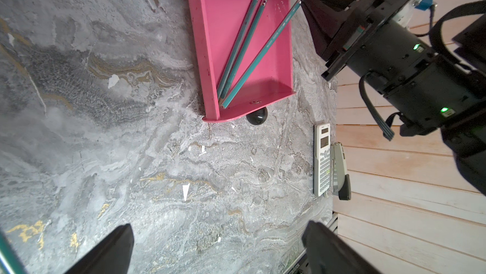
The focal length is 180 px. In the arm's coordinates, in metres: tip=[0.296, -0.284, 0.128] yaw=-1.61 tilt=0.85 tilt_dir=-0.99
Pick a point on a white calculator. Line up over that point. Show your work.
White calculator: pixel (321, 159)
Going straight down, the gripper lands at: (140, 179)
Gap right in the image ≈ 0.437 m
Gap up in the image ≈ -0.039 m (measured parallel to the ground, though from here the point appears above the landing spot)
Image right, in the arm's axes = (cos(yaw), sin(yaw)) = (cos(-1.61), sin(-1.61)) = (-0.039, -0.999)
Image up, in the arm's axes = (-sin(yaw), cos(yaw)) = (0.999, -0.039)
Move = gap right × image right + gap up × image up = 0.437 × (-0.039, -0.999) + (-0.039) × (0.999, -0.039) = (-0.056, -0.435) m
Goal = tip + move = (0.296, -0.284) + (-0.056, -0.435) = (0.240, -0.719) m
Distance to move = √((-0.056)² + (-0.435)²) = 0.439 m
Lined up before the move (within 0.02 m)? 0.439 ≥ 0.02, so no
